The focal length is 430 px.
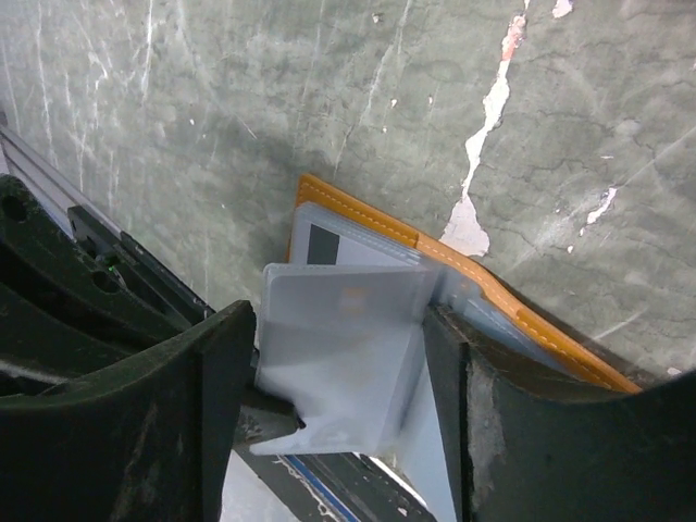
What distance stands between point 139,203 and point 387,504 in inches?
9.63

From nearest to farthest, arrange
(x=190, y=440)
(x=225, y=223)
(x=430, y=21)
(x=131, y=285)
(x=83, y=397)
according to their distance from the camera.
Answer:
(x=83, y=397) → (x=190, y=440) → (x=430, y=21) → (x=225, y=223) → (x=131, y=285)

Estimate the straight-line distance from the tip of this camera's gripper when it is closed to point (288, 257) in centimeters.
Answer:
6.2

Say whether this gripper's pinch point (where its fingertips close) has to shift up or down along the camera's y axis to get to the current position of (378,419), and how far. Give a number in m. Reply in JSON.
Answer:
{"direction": "down", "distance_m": 0.048}

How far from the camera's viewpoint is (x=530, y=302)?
12.9 cm

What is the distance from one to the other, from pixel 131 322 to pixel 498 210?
4.78 inches

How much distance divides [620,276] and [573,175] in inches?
1.13

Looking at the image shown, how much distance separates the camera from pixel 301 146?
0.170 meters

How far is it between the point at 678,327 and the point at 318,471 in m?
0.212

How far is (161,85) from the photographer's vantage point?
22.2 cm

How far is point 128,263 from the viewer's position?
31.9 centimetres

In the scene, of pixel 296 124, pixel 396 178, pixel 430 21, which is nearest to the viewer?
pixel 430 21

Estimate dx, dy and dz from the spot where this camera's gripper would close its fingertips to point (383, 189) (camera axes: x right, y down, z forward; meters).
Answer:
(0.013, -0.041, 0.001)

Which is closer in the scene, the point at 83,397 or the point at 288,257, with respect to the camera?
the point at 83,397

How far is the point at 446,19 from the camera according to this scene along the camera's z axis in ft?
0.379

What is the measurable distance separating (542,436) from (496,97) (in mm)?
88

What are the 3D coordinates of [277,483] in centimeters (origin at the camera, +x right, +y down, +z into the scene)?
(-5.3, 15.3, 28.8)

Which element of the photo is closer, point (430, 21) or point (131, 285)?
point (430, 21)

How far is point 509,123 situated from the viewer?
0.114 m

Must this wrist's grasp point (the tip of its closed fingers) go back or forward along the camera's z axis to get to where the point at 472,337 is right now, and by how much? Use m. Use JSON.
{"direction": "back", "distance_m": 0.044}

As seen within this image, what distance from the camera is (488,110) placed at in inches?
4.60

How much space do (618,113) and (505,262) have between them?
0.050 m

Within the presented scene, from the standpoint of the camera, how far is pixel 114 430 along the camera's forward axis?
0.067 m

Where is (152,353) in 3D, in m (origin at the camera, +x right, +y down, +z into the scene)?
(-0.047, 0.022, 0.097)

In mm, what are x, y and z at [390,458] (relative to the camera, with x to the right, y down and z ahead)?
(17, 95, 203)

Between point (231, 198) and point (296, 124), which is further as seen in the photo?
point (231, 198)

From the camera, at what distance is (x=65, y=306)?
0.131 meters
